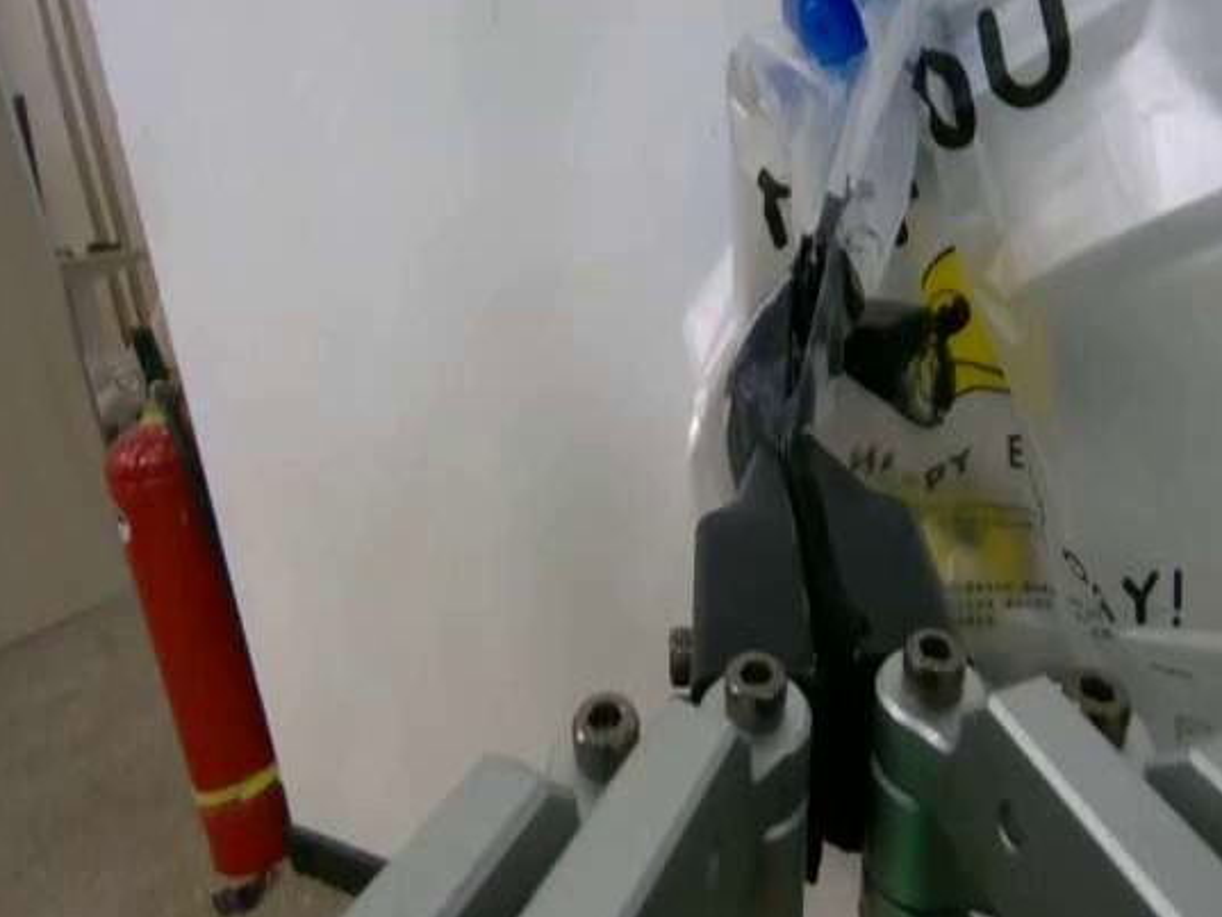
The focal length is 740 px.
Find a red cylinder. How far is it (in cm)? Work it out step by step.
Location: (196, 629)
Endpoints: (158, 657), (242, 636)
Size in pixels = sqrt((242 - 158)^2 + (657 - 636)^2) = 87 px
Real size ≈ 10.0 cm
Distance from the camera = focal length * real size / size in pixels = 740 * 10.0 / 87 = 85.1 cm
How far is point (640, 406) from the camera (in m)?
0.528
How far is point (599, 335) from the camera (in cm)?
53.1
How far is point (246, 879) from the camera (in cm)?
89.7
